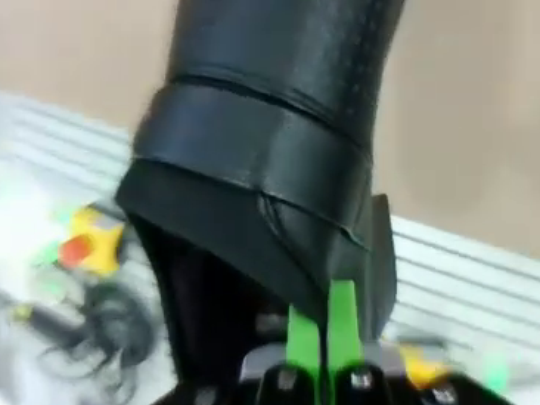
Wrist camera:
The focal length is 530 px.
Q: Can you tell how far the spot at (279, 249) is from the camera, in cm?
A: Its depth is about 12.0 centimetres.
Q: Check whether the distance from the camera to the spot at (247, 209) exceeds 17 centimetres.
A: No
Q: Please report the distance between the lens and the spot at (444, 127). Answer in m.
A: 0.446 metres or so.
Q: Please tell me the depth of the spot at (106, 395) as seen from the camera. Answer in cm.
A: Around 90.0 centimetres.
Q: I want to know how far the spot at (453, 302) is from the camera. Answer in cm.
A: It's about 64.1 centimetres away.
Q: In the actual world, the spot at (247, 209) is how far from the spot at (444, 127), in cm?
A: About 36.9 centimetres apart.
